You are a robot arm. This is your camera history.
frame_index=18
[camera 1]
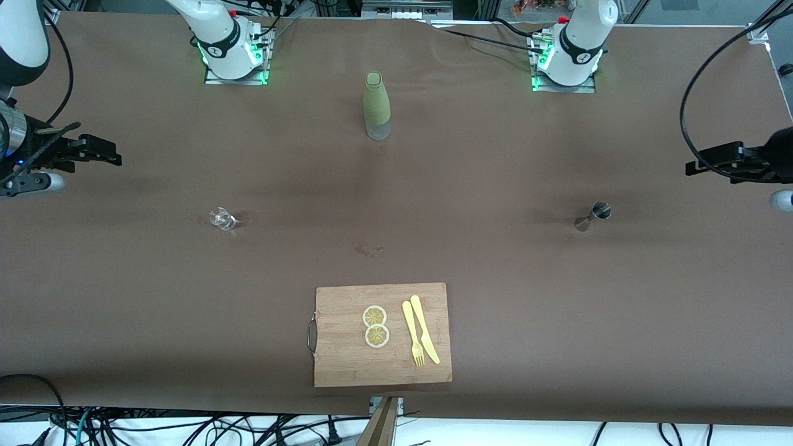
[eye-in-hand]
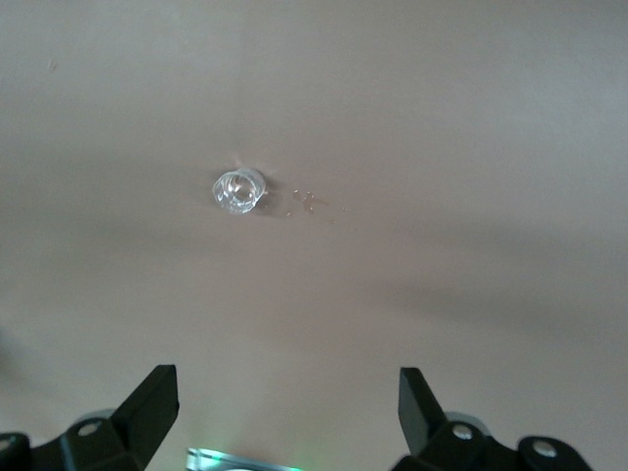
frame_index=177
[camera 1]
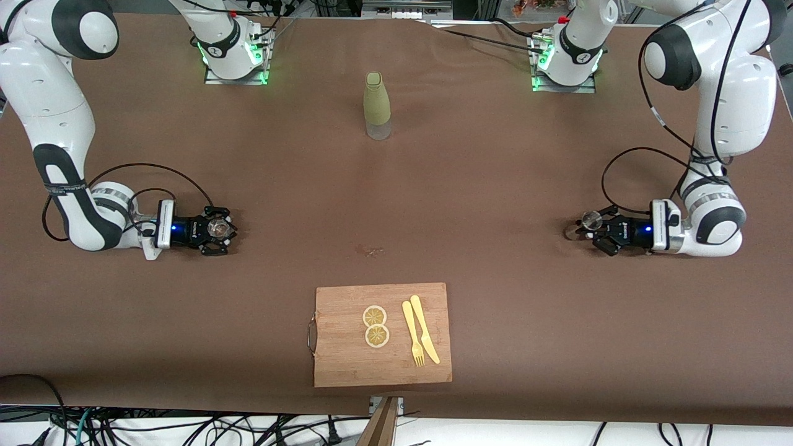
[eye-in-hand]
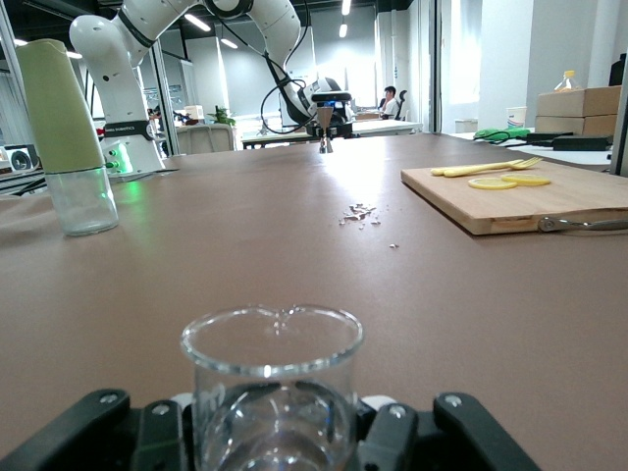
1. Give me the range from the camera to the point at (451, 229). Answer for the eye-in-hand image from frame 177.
39.3 cm.
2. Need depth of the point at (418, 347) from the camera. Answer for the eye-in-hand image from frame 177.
It's 20.3 cm away.
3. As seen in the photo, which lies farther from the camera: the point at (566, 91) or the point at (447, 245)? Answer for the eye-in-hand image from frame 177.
The point at (566, 91), by depth.
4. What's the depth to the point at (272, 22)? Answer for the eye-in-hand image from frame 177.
Around 93.8 cm.
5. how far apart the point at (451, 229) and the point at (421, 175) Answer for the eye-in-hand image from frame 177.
They're about 22.7 cm apart.
